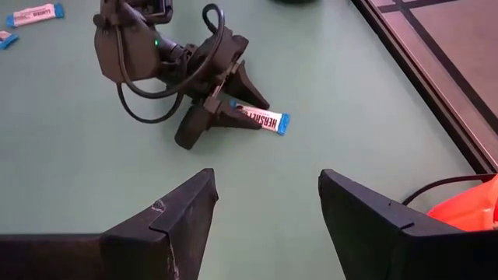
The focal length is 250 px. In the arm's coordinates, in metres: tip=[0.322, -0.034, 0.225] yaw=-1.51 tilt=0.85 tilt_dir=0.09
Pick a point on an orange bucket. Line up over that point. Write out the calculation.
Orange bucket: pixel (468, 211)
Spot straight below the gripper: (263, 243)
Error right in the image ≈ 0.211 m
Error up in the image ≈ 0.022 m
Image right, in the arm's axes = (cos(yaw), sin(yaw)) = (cos(-1.51), sin(-1.51)) = (0.061, -0.998)
Image up, in the arm's axes = (-sin(yaw), cos(yaw)) = (0.998, 0.061)
Move = error right × image right + error up × image up = 0.211 × (0.061, -0.998) + 0.022 × (0.998, 0.061) = (0.035, -0.209) m
Target = tip + move = (0.322, -0.034) + (0.035, -0.209) = (0.357, -0.243) m
Length of the move = √(0.035² + (-0.209)²) = 0.212 m
Lined up before the move (within 0.02 m)? 0.212 ≥ 0.02, so no
